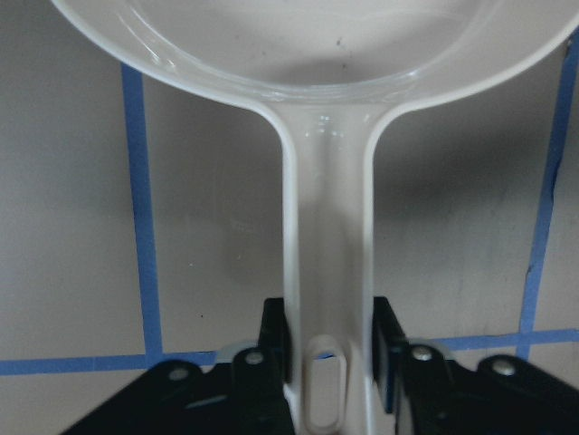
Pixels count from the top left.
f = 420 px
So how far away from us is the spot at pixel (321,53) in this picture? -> about 20.1 centimetres
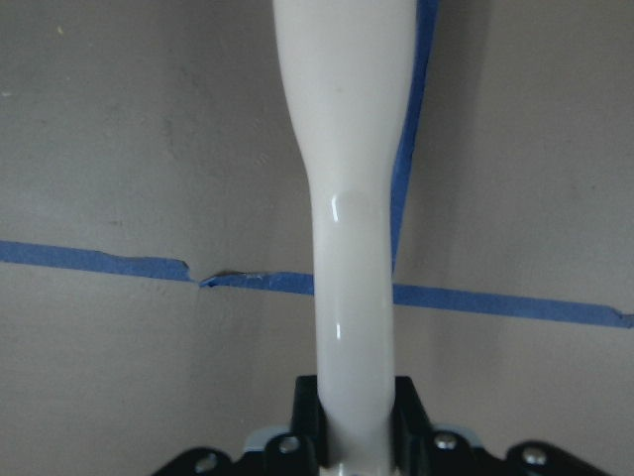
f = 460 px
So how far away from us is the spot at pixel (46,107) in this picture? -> about 17.9 centimetres
